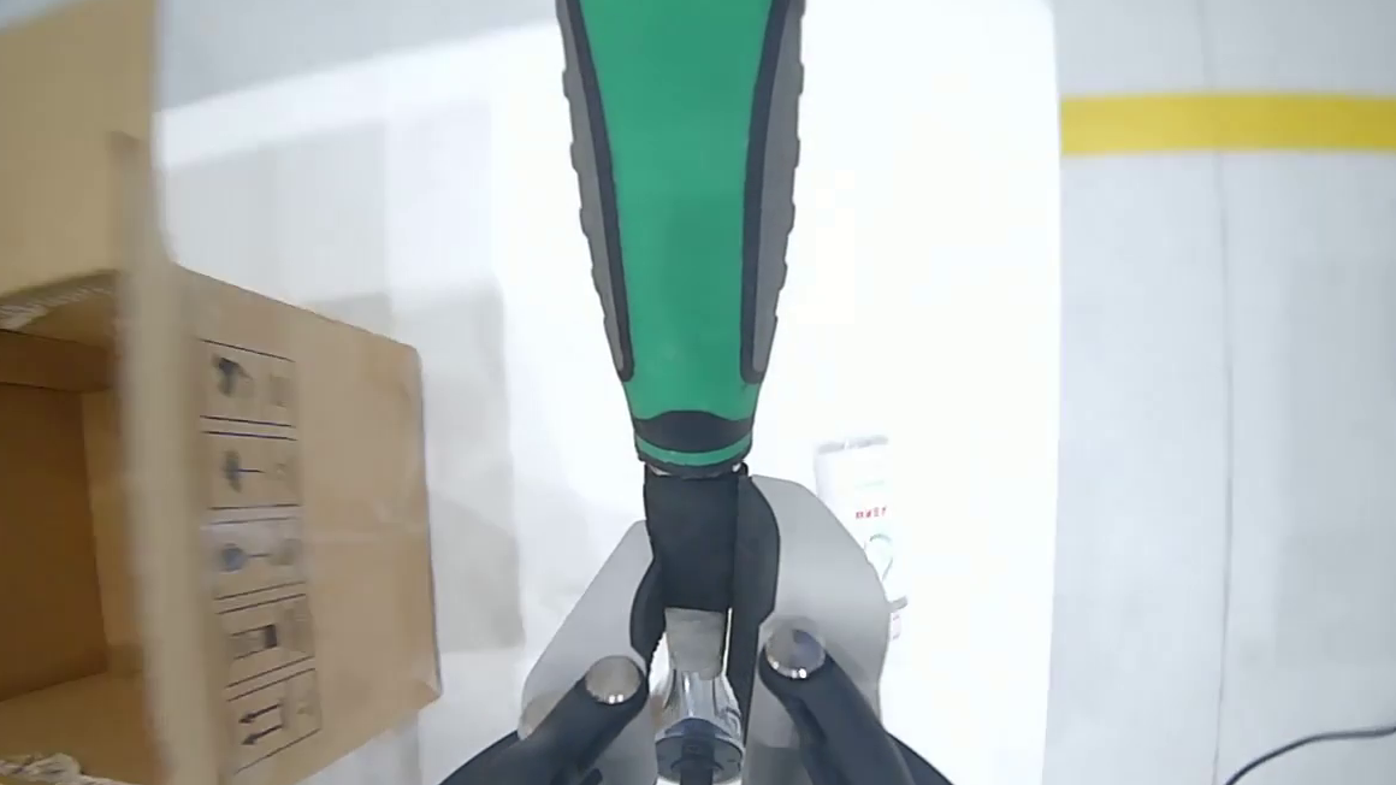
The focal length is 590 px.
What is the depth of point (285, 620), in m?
0.26
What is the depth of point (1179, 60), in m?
0.88
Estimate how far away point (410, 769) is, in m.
0.39
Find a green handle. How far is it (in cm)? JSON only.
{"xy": [676, 0], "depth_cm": 6.0}
